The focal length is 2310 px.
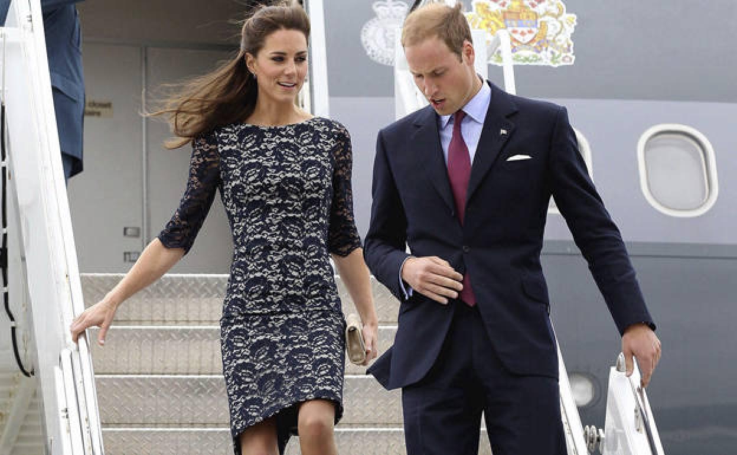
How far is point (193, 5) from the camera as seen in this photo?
19.0m

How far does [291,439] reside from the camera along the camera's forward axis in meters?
8.25

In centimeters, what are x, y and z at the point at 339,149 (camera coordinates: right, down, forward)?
(-7, -20, 593)

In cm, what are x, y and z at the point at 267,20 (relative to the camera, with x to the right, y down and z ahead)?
(-25, -52, 577)

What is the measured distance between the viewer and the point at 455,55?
4.67 m

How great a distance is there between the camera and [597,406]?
11.2 metres

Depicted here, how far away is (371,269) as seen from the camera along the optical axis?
16.7 feet

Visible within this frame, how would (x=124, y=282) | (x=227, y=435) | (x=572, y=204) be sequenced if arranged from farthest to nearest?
(x=227, y=435) > (x=124, y=282) > (x=572, y=204)

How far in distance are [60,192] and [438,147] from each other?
6.76 feet

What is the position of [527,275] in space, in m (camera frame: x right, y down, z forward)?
(0.33, 0.10, 4.82)

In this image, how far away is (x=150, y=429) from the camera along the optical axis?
320 inches

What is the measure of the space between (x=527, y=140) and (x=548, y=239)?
6.87 meters

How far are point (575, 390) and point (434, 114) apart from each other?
21.5 feet

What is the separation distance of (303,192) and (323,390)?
59 centimetres

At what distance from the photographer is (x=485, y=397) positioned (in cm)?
474

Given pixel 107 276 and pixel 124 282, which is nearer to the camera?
pixel 124 282

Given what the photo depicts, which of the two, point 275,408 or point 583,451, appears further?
point 583,451

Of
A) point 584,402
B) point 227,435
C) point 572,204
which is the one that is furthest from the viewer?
point 584,402

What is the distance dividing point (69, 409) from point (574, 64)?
24.3 ft

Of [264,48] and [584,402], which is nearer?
[264,48]

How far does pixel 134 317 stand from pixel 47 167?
240cm

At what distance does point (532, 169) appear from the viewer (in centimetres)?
481

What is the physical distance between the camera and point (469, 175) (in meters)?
4.81
